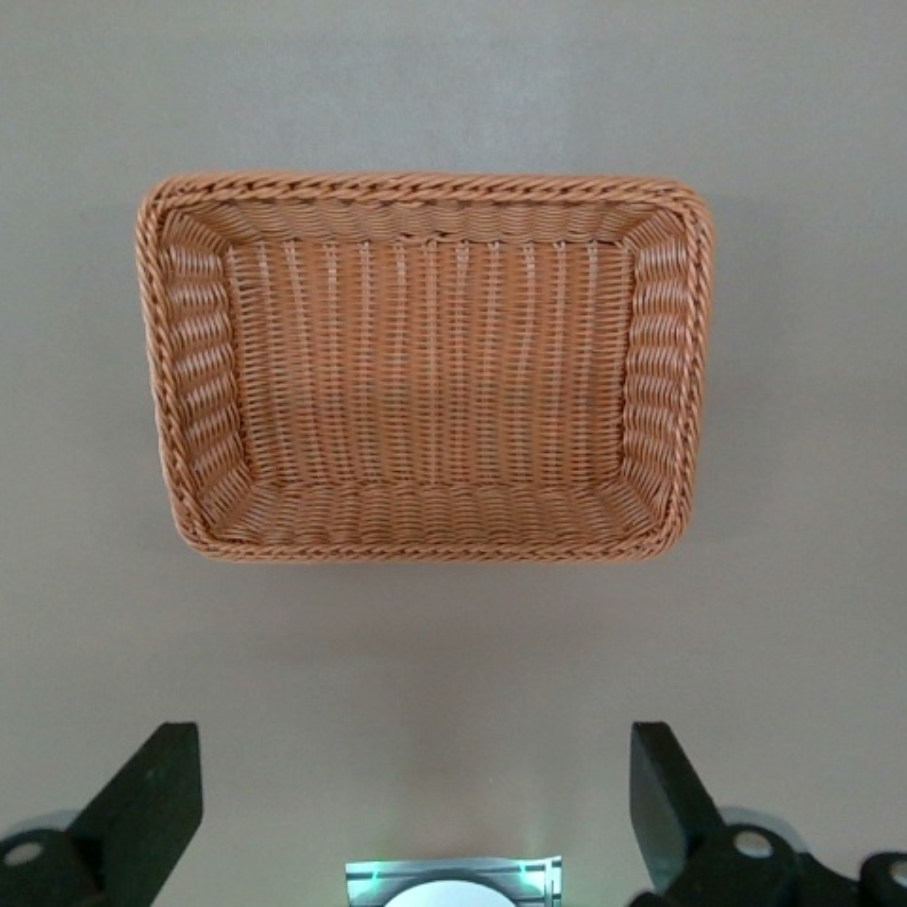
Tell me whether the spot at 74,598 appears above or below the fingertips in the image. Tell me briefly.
The spot at 74,598 appears above the fingertips in the image.
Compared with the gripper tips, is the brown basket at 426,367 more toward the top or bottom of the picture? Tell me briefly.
The brown basket at 426,367 is nearer the top of the picture than the gripper tips.
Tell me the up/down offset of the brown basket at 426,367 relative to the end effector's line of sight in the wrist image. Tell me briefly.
Nudge it 97 mm up.
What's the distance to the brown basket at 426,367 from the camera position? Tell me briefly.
It's about 511 mm away.
